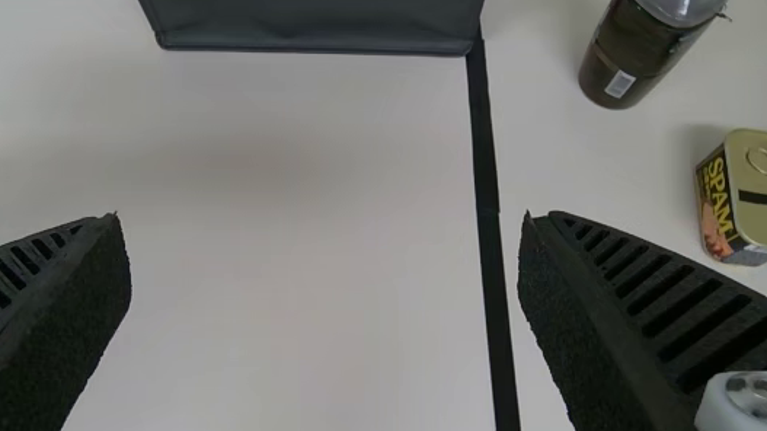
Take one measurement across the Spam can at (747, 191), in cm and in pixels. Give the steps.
Physical size ≈ 10.7 cm
Edge pixels: (736, 130), (762, 263)
Size in the image = √((762 - 736)² + (263 - 130)²) = 136 px
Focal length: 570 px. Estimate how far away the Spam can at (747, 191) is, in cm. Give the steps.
Depth = focal length × physical size / size in the image = 570 × 10.7 / 136 = 44.8 cm
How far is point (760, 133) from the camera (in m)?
0.46
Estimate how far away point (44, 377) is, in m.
0.08
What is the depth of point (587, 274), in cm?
9.0
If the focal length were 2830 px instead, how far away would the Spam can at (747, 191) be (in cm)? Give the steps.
Depth = focal length × physical size / size in the image = 2830 × 10.7 / 136 = 222.7 cm
